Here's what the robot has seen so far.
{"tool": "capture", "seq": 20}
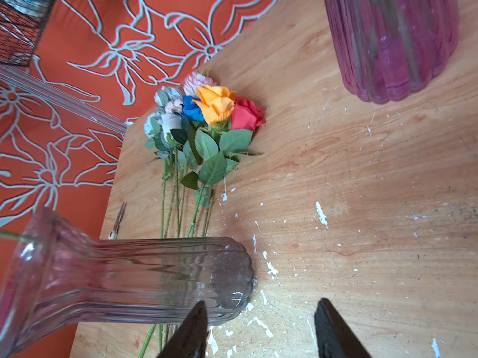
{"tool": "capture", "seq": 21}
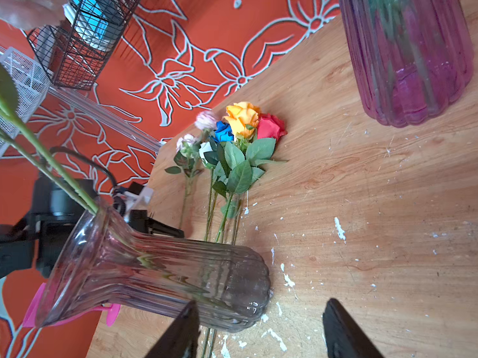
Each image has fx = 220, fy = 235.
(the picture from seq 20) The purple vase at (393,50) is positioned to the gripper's right.
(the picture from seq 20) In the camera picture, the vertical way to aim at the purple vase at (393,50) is up.
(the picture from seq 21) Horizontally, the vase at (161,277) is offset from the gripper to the left.
